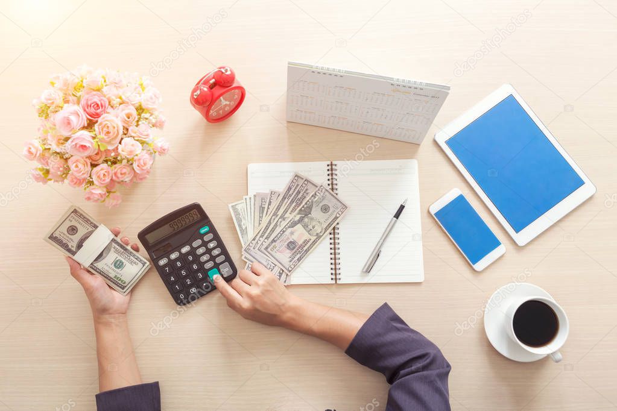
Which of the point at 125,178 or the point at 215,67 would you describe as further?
the point at 215,67

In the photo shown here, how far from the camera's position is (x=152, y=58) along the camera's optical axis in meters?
1.02

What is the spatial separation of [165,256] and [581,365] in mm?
997

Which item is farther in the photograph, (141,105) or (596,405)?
(596,405)

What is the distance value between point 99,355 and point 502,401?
91 centimetres

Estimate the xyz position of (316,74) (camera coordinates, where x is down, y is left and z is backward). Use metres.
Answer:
(-0.27, -0.02, -0.86)

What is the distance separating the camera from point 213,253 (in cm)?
97

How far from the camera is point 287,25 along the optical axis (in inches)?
41.0

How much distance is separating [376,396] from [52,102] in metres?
0.90

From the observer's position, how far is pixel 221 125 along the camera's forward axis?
1.02 m

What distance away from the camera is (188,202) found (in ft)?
3.27

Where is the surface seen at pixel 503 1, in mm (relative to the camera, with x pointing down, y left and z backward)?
(-518, -496, -1057)

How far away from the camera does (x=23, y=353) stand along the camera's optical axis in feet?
3.14

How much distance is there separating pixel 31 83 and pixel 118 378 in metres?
0.73

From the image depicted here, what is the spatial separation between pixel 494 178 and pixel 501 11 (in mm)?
433

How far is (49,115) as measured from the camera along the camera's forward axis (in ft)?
2.56

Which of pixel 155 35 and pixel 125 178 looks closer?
pixel 125 178

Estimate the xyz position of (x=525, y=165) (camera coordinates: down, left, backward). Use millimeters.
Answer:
(-97, -524, -1006)

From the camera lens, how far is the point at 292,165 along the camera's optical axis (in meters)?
1.01

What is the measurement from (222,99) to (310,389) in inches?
27.0

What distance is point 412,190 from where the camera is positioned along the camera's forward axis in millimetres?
1009
